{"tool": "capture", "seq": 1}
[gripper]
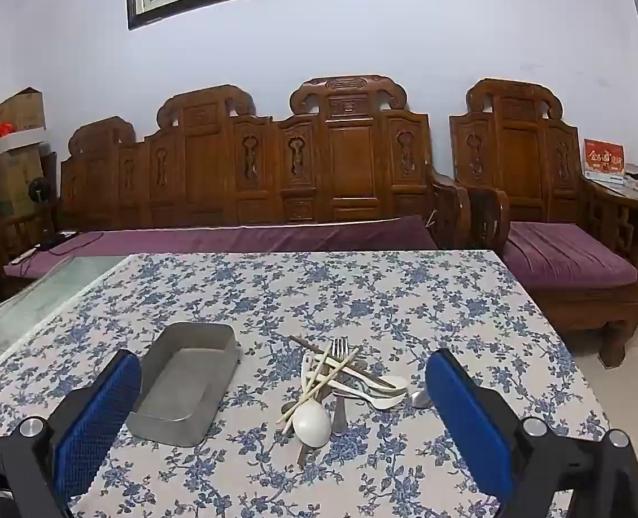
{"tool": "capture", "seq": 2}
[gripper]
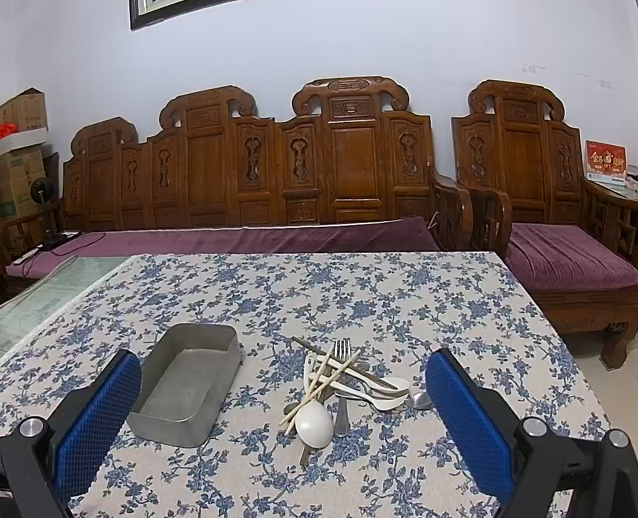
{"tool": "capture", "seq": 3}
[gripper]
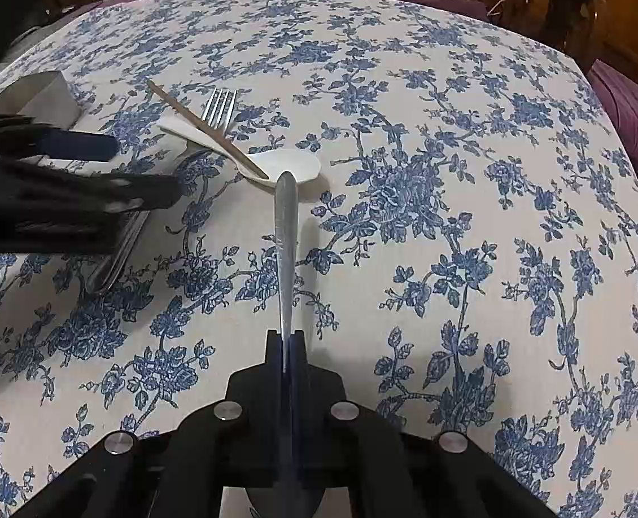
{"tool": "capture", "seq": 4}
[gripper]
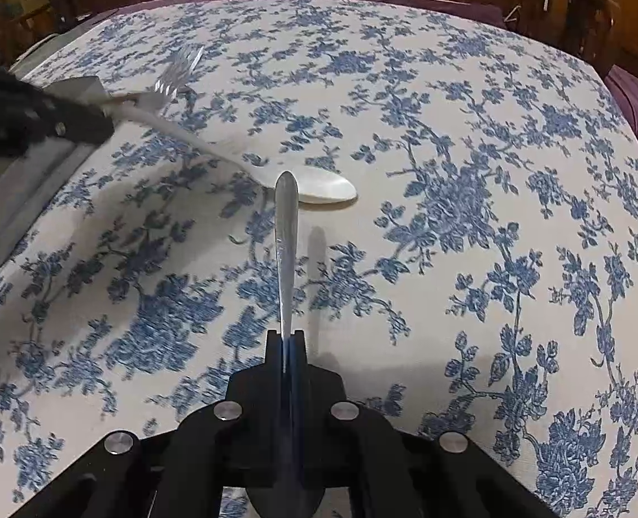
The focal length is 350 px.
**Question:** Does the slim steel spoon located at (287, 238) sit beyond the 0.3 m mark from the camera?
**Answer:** No.

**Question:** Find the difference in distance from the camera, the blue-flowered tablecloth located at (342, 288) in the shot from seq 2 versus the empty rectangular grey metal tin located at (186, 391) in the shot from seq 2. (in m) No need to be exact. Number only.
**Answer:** 0.3

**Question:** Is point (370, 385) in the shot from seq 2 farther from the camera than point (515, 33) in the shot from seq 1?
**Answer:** No.

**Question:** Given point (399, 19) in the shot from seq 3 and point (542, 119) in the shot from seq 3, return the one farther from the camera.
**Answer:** point (399, 19) in the shot from seq 3

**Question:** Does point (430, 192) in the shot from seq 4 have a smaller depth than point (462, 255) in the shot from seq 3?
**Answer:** No.

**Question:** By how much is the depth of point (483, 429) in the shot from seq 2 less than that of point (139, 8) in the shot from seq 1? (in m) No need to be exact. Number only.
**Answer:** 1.3

